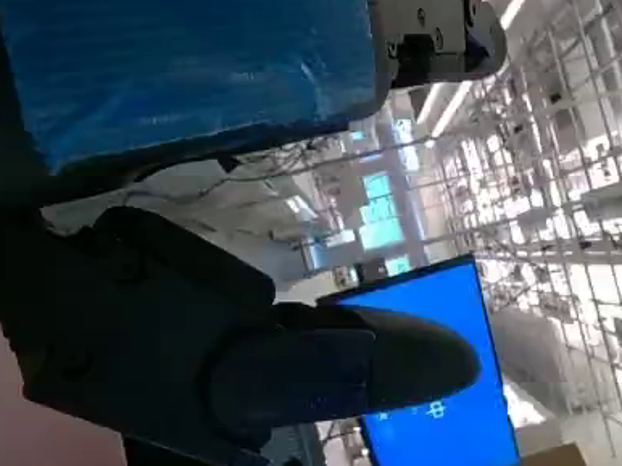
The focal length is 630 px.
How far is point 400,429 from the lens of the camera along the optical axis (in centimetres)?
139.5

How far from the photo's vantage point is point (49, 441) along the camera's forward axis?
1.168 feet

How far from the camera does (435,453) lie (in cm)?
141.3

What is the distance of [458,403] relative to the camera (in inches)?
54.61
